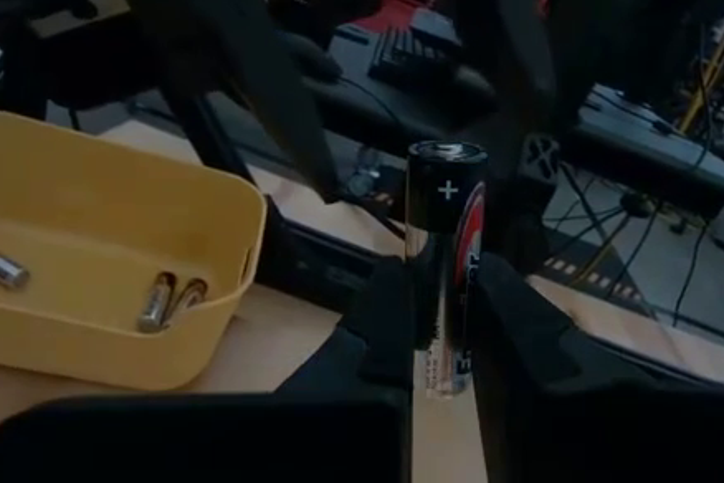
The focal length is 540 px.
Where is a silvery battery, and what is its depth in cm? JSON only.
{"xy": [445, 162], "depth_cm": 9.3}
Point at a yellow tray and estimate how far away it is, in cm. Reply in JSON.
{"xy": [103, 212], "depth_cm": 38.4}
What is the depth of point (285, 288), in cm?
41.6
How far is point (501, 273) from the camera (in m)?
0.10
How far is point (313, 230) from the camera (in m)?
0.47
